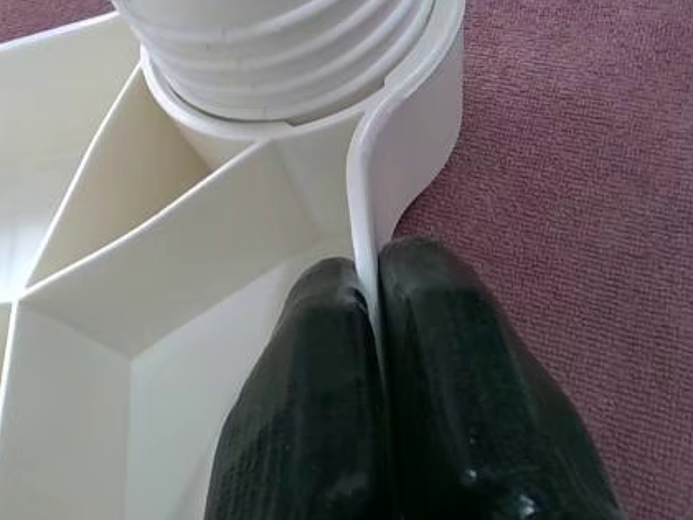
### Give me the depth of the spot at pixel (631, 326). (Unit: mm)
Approx. 133 mm

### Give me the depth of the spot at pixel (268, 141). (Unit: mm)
Approx. 118 mm

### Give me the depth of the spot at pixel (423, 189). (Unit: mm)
Approx. 151 mm

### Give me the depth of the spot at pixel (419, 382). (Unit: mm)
Approx. 67 mm

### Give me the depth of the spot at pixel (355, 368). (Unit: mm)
Approx. 67 mm

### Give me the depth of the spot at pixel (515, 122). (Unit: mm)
Approx. 155 mm

